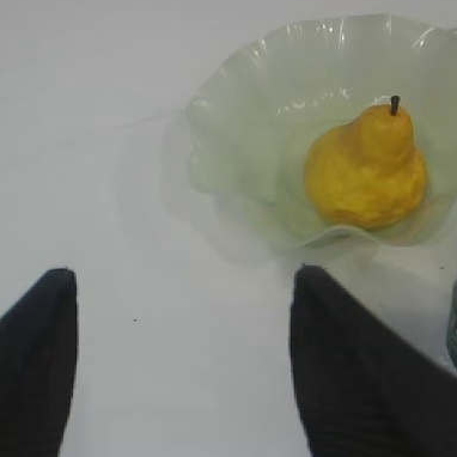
Operator: Estimate the true distance between the plate at (243,115) and the pear at (365,168). (Unit: m) Answer in JSON.
Robot: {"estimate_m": 0.129}
Operator: How wide is the pear, so I know how far to open the claw, in m? Answer in JSON.
Robot: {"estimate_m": 0.071}
Operator: What's the distance to the pear from the camera position, in m? Answer in JSON.
Robot: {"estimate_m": 0.349}
